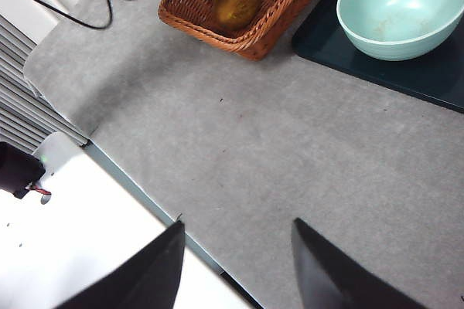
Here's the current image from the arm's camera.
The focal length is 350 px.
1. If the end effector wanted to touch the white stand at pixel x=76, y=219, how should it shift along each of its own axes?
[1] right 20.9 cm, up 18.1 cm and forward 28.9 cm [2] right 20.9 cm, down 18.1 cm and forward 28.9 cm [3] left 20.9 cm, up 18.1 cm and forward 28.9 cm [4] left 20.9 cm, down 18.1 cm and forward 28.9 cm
4
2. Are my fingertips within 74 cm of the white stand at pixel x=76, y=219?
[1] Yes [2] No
1
